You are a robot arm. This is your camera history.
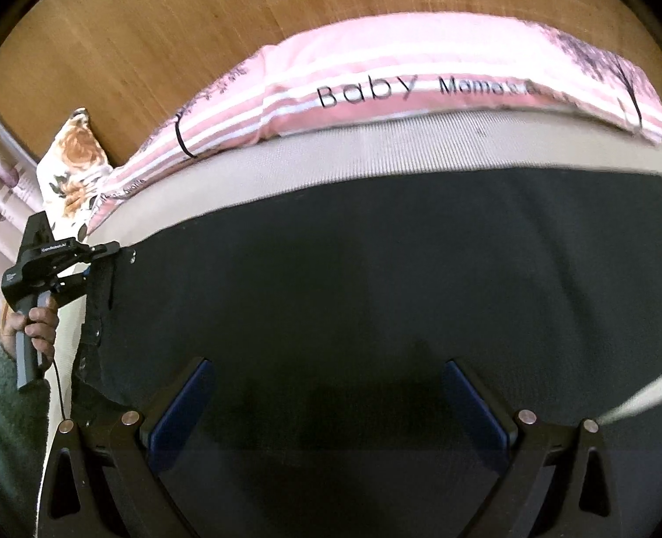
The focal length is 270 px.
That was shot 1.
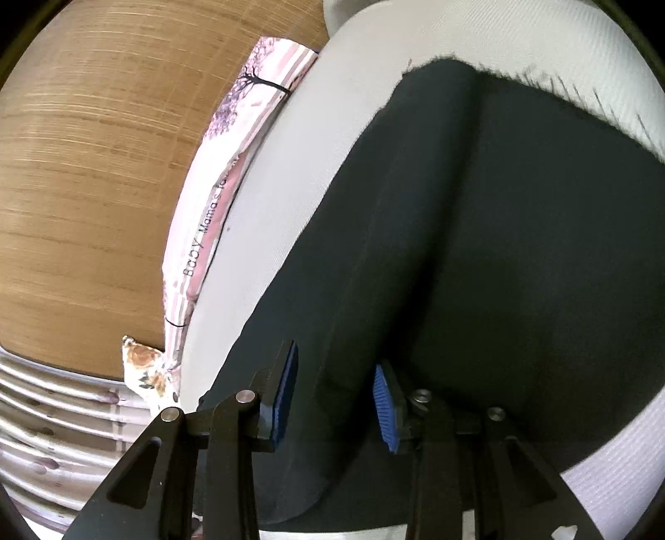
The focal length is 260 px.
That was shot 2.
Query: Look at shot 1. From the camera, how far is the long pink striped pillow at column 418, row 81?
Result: 8 in
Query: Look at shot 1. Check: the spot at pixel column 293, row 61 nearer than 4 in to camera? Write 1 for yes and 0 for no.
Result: 0
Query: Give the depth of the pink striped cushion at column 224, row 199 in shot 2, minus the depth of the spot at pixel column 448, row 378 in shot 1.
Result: 12 in
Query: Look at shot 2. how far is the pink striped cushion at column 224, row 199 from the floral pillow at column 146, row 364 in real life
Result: 34 in
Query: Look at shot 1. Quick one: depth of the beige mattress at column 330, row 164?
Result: 9 in
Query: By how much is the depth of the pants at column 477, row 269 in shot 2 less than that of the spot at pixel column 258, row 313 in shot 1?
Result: 3 in
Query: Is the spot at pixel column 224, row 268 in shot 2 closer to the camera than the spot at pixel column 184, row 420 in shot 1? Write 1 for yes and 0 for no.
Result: 0
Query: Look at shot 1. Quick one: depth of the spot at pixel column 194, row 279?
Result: 8 in
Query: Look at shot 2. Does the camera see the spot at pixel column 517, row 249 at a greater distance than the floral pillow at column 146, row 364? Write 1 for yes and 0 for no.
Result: 0
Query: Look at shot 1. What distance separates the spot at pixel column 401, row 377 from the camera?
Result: 5 in
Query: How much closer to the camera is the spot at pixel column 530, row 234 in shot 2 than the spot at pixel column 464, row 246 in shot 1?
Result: 3 in
